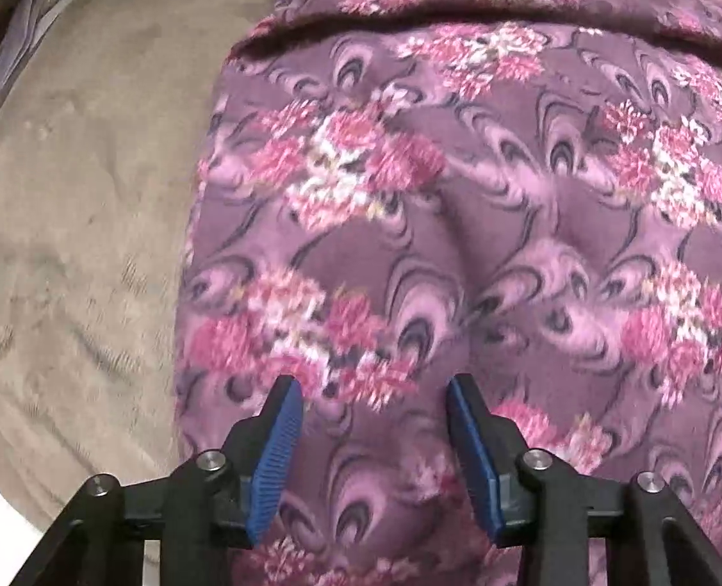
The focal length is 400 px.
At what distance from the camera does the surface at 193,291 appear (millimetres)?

~115 mm

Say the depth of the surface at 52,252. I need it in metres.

~0.133 m

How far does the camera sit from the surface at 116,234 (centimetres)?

~12.7 cm

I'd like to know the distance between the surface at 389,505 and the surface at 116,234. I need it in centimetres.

~12.9 cm

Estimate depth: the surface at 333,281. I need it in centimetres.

~10.8 cm

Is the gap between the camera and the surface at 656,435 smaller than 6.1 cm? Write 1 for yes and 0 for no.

0

